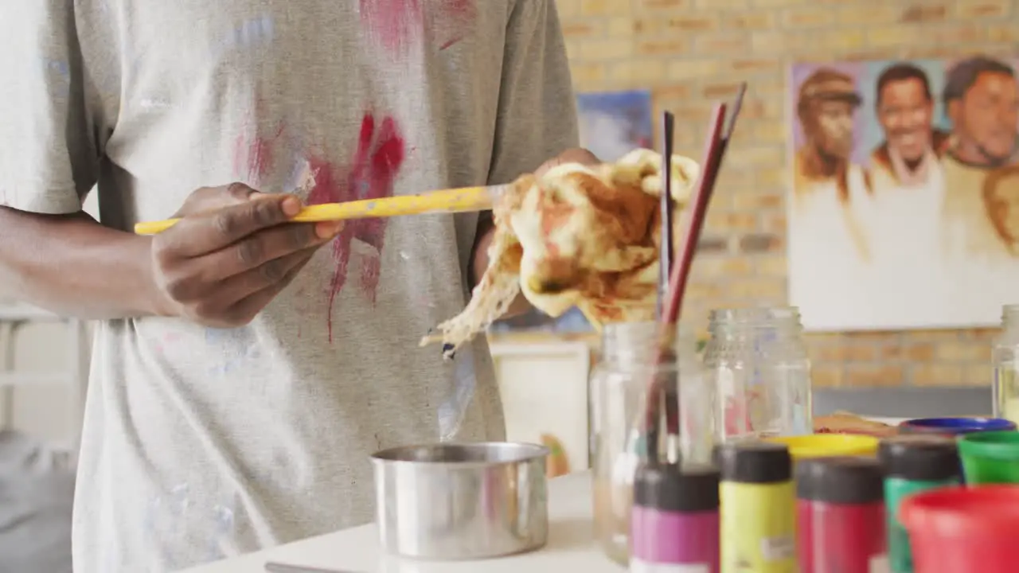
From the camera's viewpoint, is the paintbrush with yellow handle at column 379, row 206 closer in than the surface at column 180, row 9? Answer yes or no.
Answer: Yes.
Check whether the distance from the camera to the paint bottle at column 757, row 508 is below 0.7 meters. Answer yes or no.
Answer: No.
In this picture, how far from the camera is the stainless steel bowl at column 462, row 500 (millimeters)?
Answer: 1032
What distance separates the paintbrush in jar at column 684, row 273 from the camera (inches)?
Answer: 38.4
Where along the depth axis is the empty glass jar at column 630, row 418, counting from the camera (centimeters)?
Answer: 103.6
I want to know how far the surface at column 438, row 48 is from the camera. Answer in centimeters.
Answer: 137.0
